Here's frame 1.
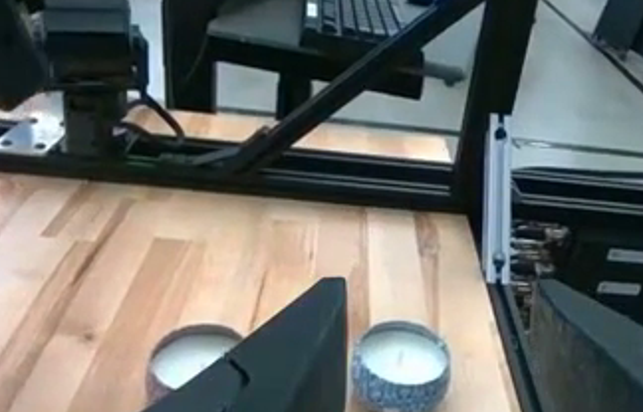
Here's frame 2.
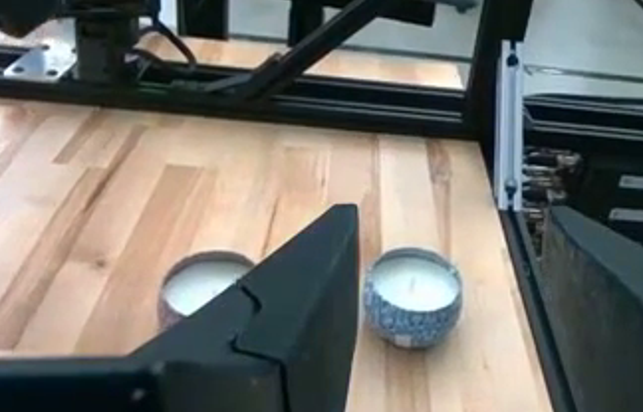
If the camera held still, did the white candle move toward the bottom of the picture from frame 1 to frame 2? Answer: No.
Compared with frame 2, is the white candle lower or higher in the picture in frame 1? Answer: Lower.
